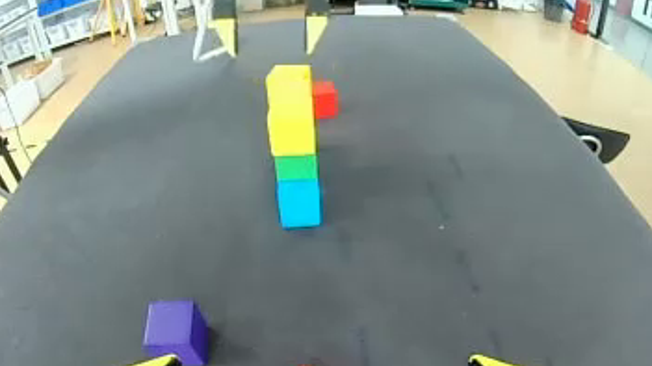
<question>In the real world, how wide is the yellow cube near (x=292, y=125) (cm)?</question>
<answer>About 3.1 centimeters</answer>
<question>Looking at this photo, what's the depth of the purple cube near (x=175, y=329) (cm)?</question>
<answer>About 20.2 centimeters</answer>
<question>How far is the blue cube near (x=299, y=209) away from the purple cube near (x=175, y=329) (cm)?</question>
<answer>About 13.0 centimeters</answer>
